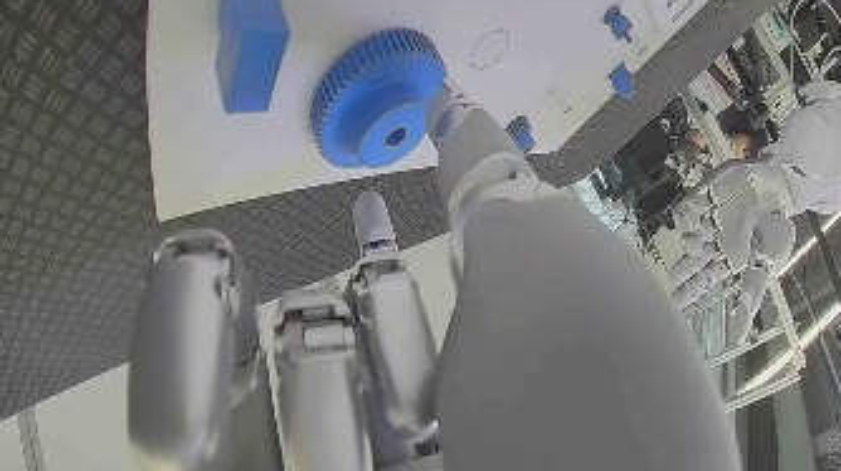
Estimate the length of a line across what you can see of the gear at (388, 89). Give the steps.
Real size ~ 5.6 cm
Edge pixels: (322, 156), (432, 45)
Size in the image = sqrt((432 - 322)**2 + (156 - 45)**2) = 156 px
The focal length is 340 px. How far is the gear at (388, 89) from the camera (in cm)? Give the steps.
Distance = focal length * real size / size in the image = 340 * 5.6 / 156 = 12.2 cm
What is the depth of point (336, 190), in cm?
19.3
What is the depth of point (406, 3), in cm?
10.9
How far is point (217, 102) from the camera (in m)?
0.09
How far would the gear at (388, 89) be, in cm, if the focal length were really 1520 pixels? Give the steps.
Distance = focal length * real size / size in the image = 1520 * 5.6 / 156 = 54.6 cm
